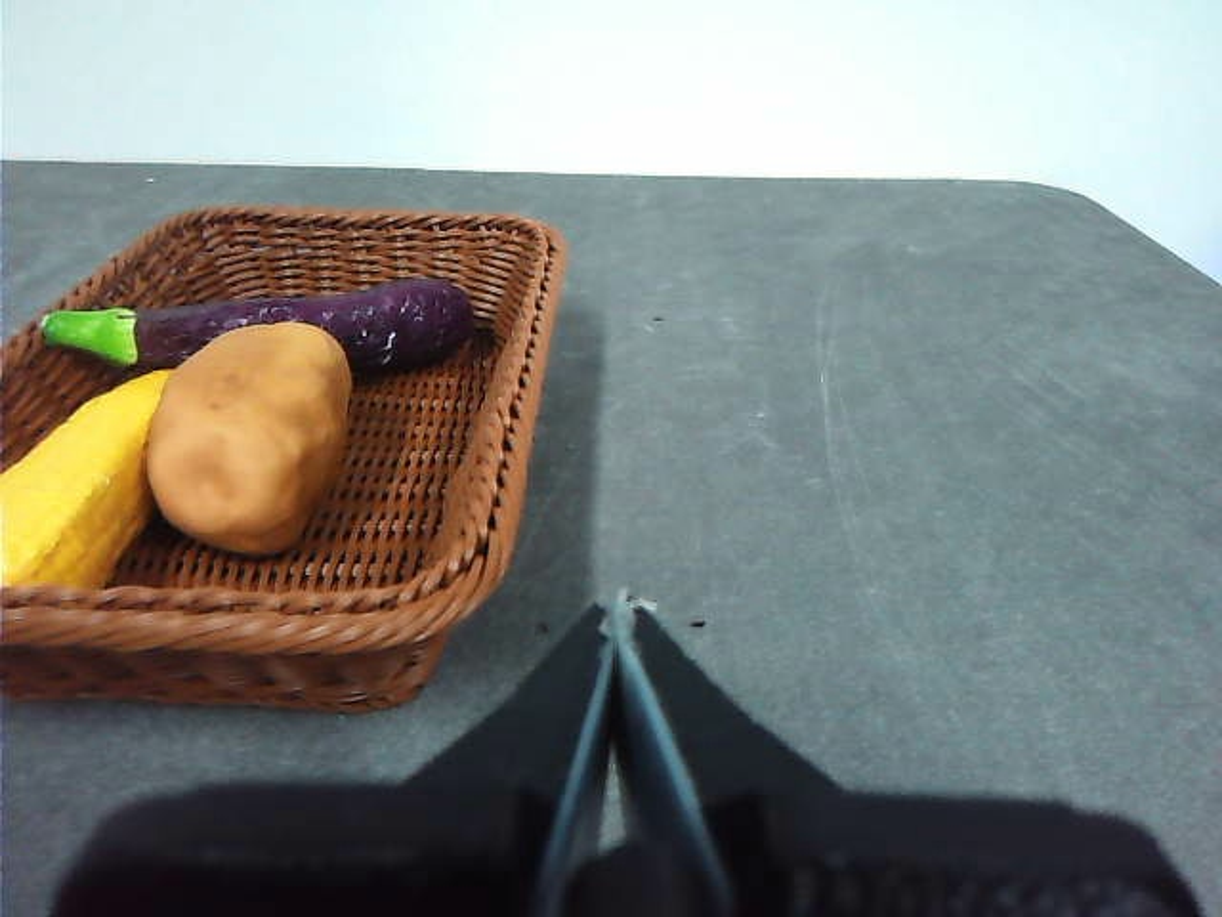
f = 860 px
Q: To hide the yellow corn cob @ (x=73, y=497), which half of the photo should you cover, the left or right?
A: left
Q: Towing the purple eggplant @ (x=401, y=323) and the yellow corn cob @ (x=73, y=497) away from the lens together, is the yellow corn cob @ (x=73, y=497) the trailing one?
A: yes
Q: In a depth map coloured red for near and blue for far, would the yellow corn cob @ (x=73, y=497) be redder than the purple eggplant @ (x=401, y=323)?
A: yes
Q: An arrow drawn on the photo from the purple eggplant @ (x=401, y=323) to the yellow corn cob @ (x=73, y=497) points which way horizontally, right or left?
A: left
